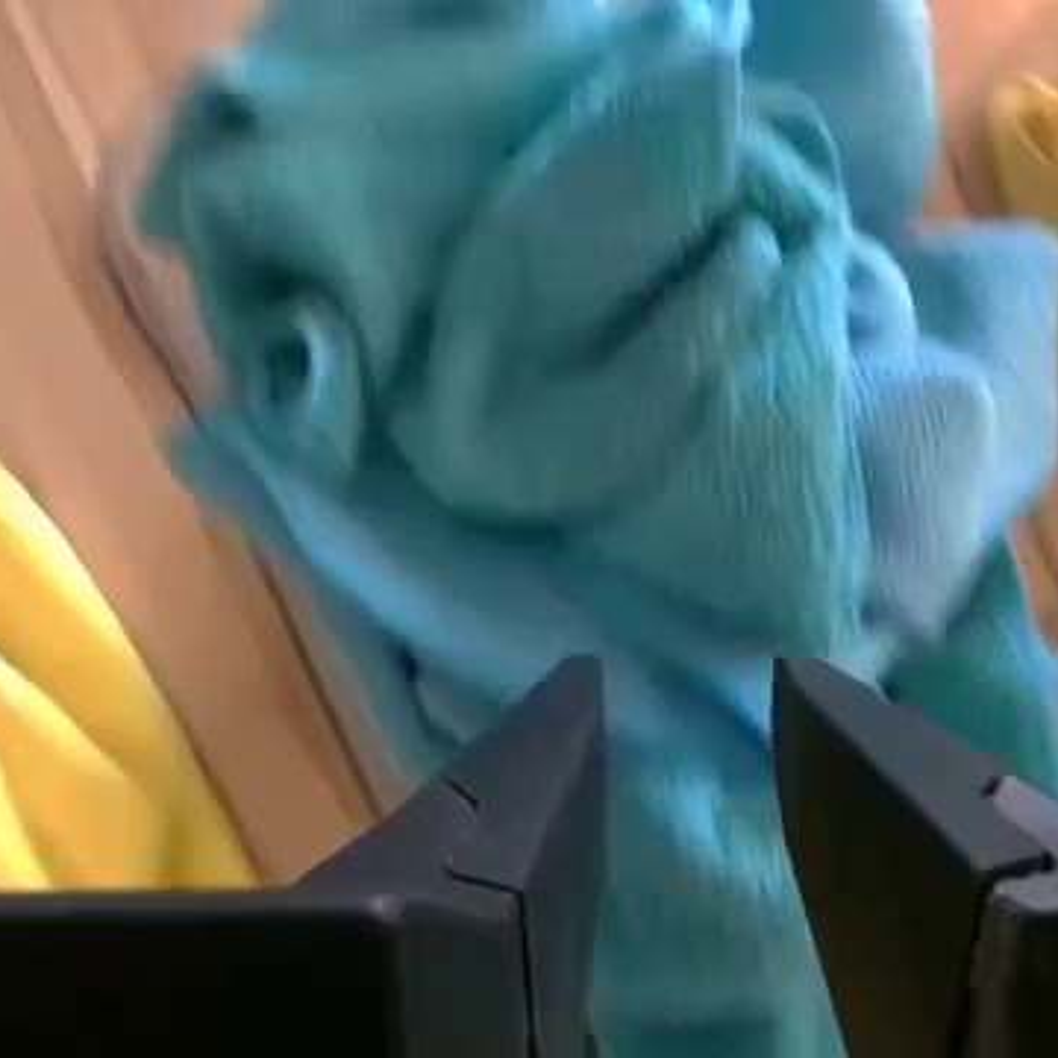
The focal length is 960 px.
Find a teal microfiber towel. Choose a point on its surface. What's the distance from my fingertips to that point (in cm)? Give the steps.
Where the fingertips would meet: pixel (699, 696), depth ≈ 10.9 cm
Teal microfiber towel: pixel (636, 421), depth ≈ 17.4 cm
Forward = object depth - fingertip depth = 17.4 - 10.9 = 6.5 cm
Right of the fingertips ≈ -0.5 cm
Down from the fingertips ≈ -3.9 cm
Straight-line distance = √(forward² + right² + down²) = √(6.5² + (-0.5)² + (-3.9)²) = 7.6 cm
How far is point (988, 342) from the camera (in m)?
0.21
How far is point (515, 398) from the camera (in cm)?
18.2
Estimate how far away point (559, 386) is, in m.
0.18
